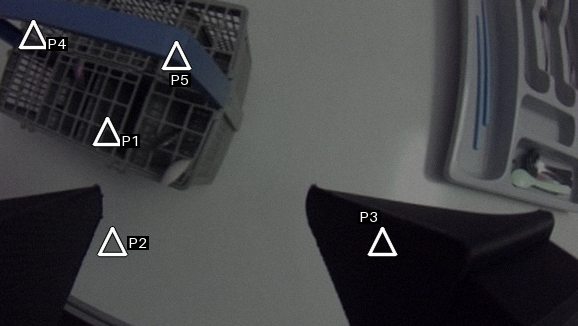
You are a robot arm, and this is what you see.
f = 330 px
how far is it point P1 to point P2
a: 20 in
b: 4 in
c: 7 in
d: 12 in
c
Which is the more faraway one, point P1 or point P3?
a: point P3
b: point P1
b
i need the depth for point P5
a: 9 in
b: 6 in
b
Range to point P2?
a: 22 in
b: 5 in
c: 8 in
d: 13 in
d
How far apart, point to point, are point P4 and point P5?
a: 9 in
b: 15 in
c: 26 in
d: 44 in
a
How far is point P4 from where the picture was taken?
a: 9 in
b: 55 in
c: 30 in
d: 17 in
a
